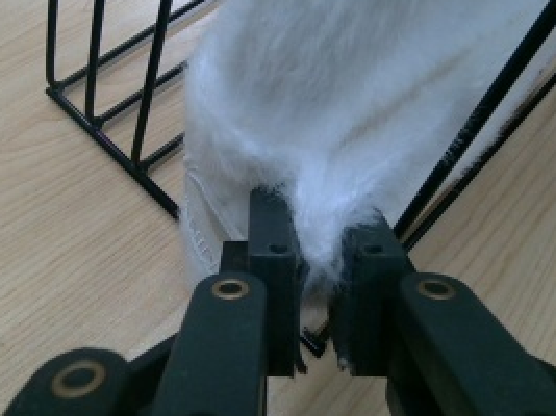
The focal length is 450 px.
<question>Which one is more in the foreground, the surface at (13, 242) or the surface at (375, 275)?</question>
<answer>the surface at (375, 275)</answer>
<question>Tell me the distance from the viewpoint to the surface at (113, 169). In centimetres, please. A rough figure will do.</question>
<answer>18 cm</answer>
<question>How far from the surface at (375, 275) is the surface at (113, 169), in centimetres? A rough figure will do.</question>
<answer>14 cm</answer>
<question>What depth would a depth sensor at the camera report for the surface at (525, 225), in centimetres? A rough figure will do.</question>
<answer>17 cm</answer>
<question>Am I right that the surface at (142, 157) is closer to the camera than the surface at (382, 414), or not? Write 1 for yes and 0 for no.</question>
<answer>0</answer>
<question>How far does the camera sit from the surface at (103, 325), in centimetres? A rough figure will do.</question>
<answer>15 cm</answer>
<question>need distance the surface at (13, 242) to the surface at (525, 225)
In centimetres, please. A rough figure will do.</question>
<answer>19 cm</answer>
